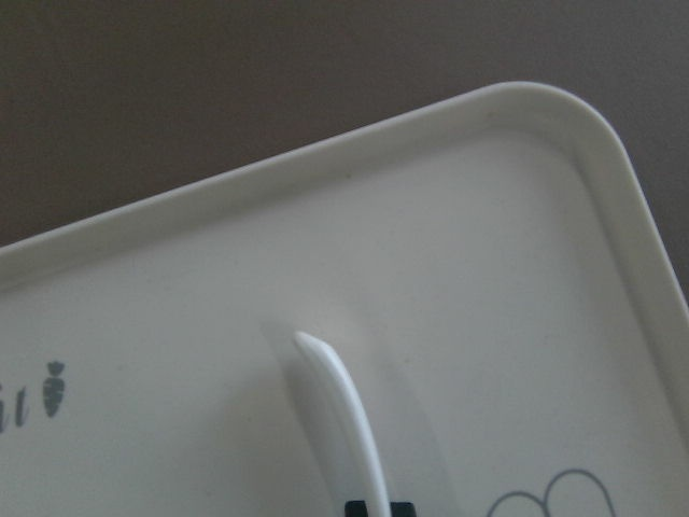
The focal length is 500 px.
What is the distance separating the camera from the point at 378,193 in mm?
168

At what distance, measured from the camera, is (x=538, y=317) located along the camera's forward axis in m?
0.164

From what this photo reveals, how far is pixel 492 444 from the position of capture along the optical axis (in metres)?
0.160

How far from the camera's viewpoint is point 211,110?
0.173 metres

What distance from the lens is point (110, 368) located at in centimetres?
16.2

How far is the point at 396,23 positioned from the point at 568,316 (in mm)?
116

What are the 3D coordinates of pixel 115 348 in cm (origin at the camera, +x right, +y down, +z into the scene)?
(-7.5, 2.8, 16.3)

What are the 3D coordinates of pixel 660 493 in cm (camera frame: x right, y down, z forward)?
(10.1, 7.4, 15.9)

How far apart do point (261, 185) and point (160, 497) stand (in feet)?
0.342

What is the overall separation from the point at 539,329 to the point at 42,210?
6.71 inches

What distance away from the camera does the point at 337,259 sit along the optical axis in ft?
0.545

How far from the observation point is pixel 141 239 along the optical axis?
165mm

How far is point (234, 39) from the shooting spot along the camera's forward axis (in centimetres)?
17.5

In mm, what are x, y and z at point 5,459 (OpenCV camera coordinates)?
(-108, 63, 159)

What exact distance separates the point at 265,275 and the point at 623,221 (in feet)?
0.386

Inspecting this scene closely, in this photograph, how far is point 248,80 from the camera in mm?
174

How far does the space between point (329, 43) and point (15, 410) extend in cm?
16.1

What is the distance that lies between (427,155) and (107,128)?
11.0 centimetres
